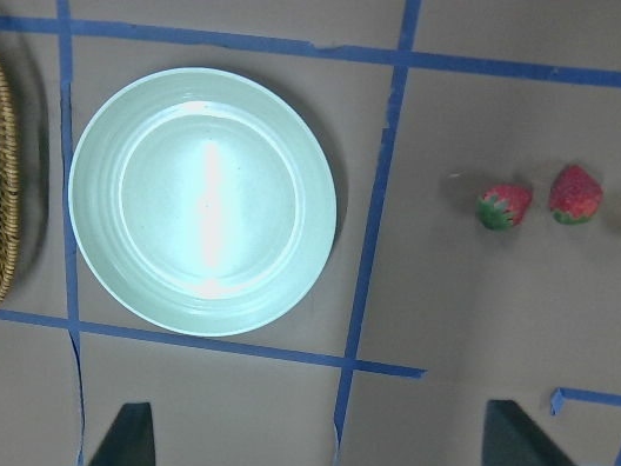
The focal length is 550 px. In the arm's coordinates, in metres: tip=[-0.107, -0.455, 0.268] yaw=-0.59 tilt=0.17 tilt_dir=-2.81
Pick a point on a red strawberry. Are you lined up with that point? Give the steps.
Red strawberry: at (575, 194)
Spot straight below the gripper: (335, 218)
Offset right in the picture ≈ 0.157 m
Offset up in the picture ≈ 0.019 m
Picture right, in the arm's axes = (cos(yaw), sin(yaw)) = (cos(-0.59), sin(-0.59)) = (0.831, -0.556)
Picture up, in the arm's axes = (-sin(yaw), cos(yaw)) = (0.556, 0.831)
Move = offset right × picture right + offset up × picture up = 0.157 × (0.831, -0.556) + 0.019 × (0.556, 0.831) = (0.141, -0.072) m
New position = tip + move = (-0.107, -0.455) + (0.141, -0.072) = (0.034, -0.527) m
Length of the move = √(0.141² + (-0.072)²) = 0.158 m
Lined up (within 0.02 m)? 0.158 ≥ 0.02, so no
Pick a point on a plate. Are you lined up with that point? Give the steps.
Plate: at (204, 197)
Spot straight below the gripper: (335, 218)
Offset right in the picture ≈ -0.098 m
Offset up in the picture ≈ 0.012 m
Picture right, in the arm's axes = (cos(yaw), sin(yaw)) = (cos(-0.59), sin(-0.59)) = (0.831, -0.556)
Picture up, in the arm's axes = (-sin(yaw), cos(yaw)) = (0.556, 0.831)
Move = offset right × picture right + offset up × picture up = -0.098 × (0.831, -0.556) + 0.012 × (0.556, 0.831) = (-0.075, 0.064) m
New position = tip + move = (-0.107, -0.455) + (-0.075, 0.064) = (-0.182, -0.391) m
Length of the move = √((-0.075)² + 0.064²) = 0.099 m
Lined up (within 0.02 m)? 0.099 ≥ 0.02, so no
